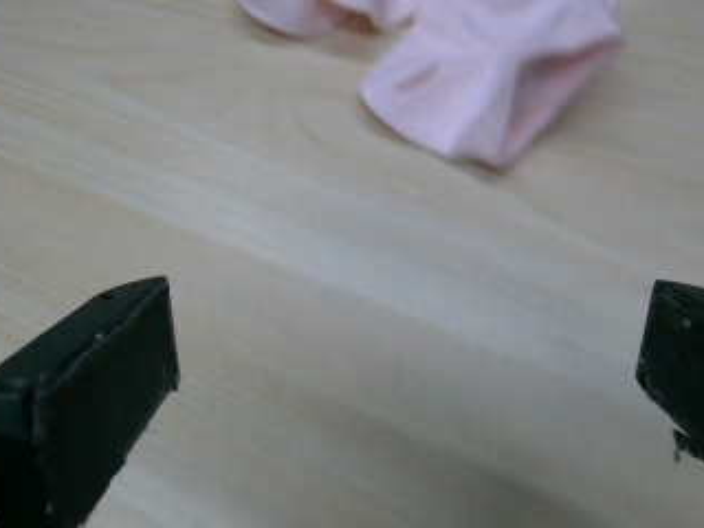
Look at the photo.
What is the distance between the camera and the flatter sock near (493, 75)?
6.9 inches

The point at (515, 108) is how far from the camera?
6.9 inches

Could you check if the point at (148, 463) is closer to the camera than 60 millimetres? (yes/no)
No

